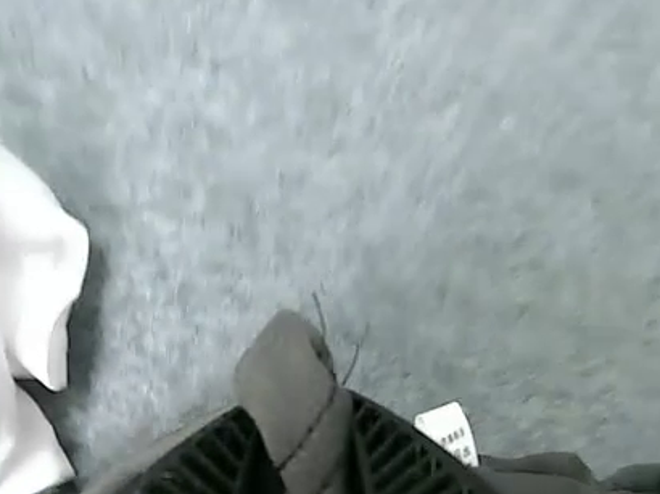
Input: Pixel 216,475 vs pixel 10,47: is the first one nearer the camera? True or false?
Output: True.
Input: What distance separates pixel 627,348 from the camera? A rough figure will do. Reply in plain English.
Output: 26 cm.
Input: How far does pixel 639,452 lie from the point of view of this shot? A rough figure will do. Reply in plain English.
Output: It's about 26 cm away.
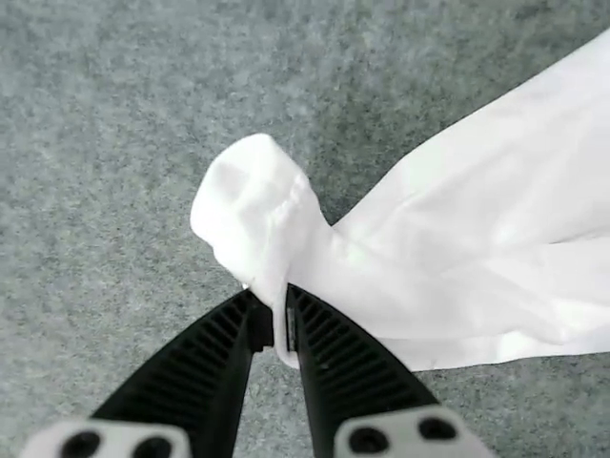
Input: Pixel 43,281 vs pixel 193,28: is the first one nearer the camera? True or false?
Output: False.
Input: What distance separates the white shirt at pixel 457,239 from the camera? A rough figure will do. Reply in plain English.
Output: 16 cm.
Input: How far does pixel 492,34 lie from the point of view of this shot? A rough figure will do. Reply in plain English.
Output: It's about 15 cm away.
